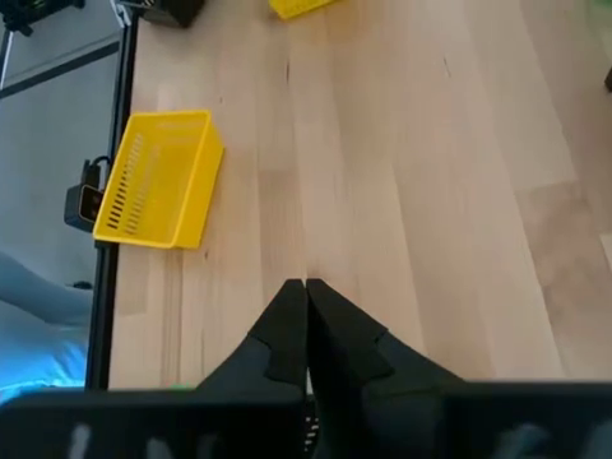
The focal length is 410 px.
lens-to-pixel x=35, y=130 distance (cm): 192.9
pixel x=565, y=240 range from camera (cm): 34.0
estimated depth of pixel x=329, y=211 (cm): 41.0
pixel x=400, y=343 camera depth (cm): 7.2
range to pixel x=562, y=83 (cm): 37.8
